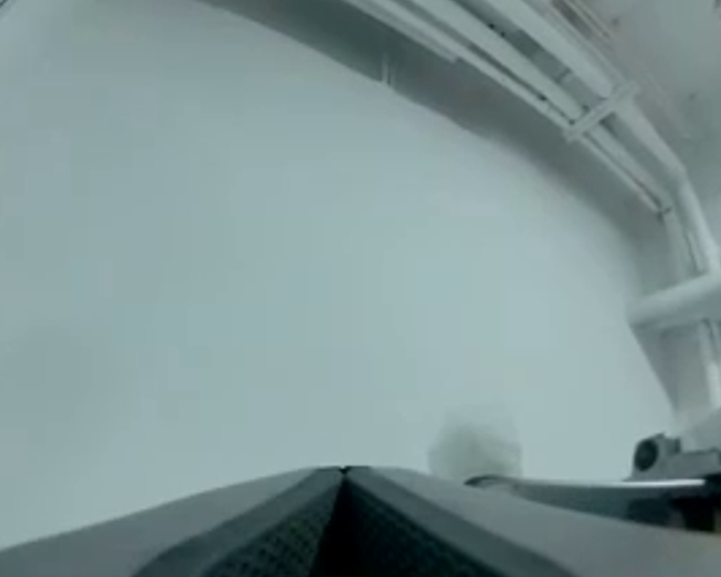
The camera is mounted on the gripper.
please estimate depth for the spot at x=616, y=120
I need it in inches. 75.2
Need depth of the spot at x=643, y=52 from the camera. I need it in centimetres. 202.4
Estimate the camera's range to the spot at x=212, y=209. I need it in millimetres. 1029
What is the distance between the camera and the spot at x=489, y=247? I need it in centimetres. 160.4
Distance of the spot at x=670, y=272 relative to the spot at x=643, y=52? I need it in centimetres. 137.3
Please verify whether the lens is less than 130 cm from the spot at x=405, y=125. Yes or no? No
